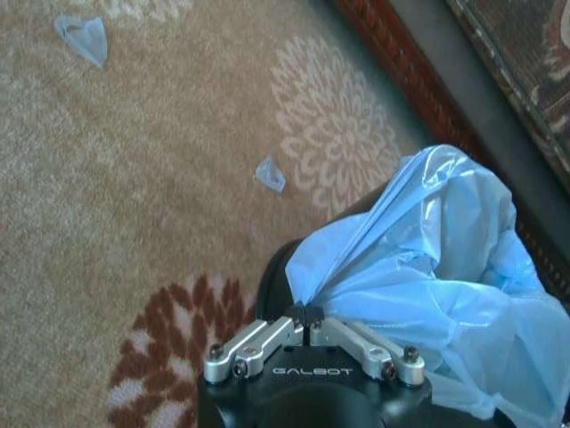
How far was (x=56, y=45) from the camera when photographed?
0.348 metres

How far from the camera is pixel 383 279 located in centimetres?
20.6

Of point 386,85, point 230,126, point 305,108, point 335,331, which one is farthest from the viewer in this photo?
point 386,85

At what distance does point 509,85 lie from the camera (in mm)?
601

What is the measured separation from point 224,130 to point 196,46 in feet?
0.403

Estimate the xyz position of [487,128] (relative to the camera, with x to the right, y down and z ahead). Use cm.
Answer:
(51.5, -17.1, 74.7)

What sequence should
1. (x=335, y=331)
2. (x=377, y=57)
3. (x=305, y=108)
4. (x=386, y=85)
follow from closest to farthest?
(x=335, y=331) < (x=305, y=108) < (x=377, y=57) < (x=386, y=85)

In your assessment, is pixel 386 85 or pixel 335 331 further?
pixel 386 85

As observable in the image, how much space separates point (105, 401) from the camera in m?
0.275

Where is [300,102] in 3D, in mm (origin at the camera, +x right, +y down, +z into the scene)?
(24, -182, 614)

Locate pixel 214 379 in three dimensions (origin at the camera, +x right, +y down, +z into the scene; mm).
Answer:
(-32, 52, 124)

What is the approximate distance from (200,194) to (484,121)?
724mm

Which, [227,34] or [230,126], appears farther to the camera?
[227,34]

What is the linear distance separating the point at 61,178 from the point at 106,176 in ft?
0.140

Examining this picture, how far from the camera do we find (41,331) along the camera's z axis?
0.263m

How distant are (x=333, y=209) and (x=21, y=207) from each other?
0.460 metres

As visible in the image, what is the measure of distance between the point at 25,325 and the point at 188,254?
0.161m

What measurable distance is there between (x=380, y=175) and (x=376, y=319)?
56.3cm

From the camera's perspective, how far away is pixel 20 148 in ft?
0.967

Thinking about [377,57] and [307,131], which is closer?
[307,131]

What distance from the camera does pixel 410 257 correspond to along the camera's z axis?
0.211m

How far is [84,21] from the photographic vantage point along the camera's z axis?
37.9 cm

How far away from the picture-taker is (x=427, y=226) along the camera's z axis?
0.718 feet
